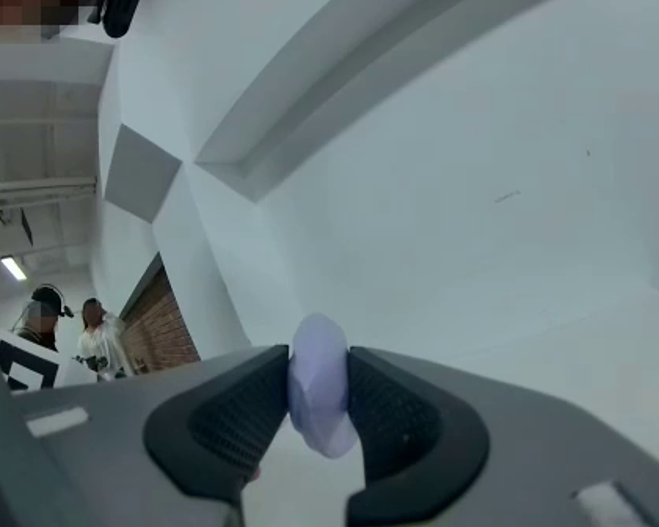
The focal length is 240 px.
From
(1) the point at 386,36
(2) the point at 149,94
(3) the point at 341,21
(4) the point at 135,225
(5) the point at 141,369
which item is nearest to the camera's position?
(3) the point at 341,21

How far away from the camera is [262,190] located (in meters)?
0.666

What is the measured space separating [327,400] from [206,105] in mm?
673

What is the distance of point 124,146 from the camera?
1.571 ft

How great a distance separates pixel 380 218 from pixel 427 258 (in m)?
0.131

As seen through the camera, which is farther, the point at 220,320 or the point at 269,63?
the point at 220,320

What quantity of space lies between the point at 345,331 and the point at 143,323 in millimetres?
2348

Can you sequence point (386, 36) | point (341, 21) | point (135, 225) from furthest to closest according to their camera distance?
point (135, 225), point (386, 36), point (341, 21)

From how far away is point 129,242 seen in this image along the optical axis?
4.061 feet

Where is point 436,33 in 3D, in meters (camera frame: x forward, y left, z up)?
(0.324, -0.226, 0.451)

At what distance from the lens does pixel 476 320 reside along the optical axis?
454 mm

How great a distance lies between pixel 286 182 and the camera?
61.3 centimetres

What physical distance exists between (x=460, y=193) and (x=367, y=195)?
0.635 feet

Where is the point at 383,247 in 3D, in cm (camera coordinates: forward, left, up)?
(52.1, -12.1, 3.6)

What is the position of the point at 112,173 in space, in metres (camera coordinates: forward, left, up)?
(0.551, 0.697, 0.270)

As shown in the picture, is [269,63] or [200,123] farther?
[200,123]

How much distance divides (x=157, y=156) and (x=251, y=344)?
0.567 m

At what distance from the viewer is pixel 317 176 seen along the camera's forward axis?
0.559m

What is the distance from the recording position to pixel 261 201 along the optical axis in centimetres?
67.9

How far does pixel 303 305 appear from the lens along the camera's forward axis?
69.1 centimetres

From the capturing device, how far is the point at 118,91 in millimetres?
428

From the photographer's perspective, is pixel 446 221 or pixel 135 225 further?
pixel 135 225

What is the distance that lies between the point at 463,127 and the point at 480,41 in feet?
0.602
